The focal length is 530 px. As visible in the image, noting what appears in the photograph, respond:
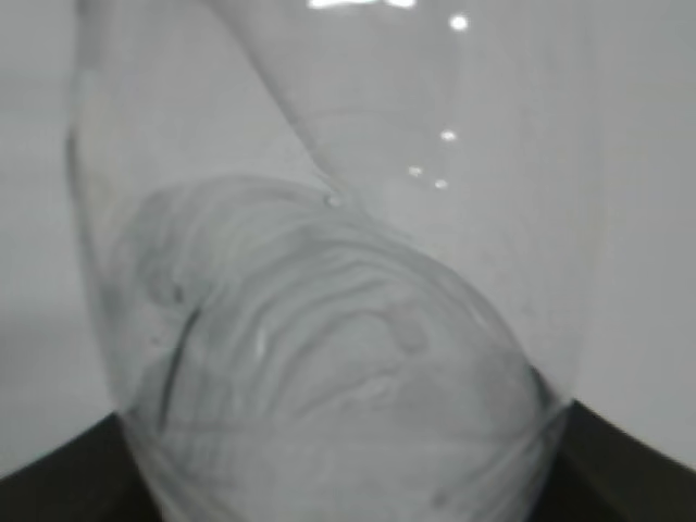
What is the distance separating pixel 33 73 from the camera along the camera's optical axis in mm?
461

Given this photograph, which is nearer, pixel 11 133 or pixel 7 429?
pixel 7 429

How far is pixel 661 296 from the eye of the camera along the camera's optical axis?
34.2 cm

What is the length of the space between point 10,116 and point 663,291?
0.506 meters

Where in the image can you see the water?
(349, 370)

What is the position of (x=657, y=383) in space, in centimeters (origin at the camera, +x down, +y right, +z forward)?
(9.1, 19.6, 34.4)

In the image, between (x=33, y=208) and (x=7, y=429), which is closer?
(x=7, y=429)

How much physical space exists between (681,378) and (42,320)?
1.296 feet

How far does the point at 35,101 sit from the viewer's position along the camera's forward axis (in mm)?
456

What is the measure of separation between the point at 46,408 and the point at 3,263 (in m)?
0.111

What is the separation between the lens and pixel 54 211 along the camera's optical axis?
0.398 m

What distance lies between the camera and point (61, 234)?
38.6cm

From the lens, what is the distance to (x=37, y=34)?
473mm

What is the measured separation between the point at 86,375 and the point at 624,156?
36.7cm

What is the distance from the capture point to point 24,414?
283 mm

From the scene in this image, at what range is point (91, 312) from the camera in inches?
13.56

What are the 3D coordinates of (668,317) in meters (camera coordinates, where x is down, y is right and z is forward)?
(0.048, 0.200, 0.339)
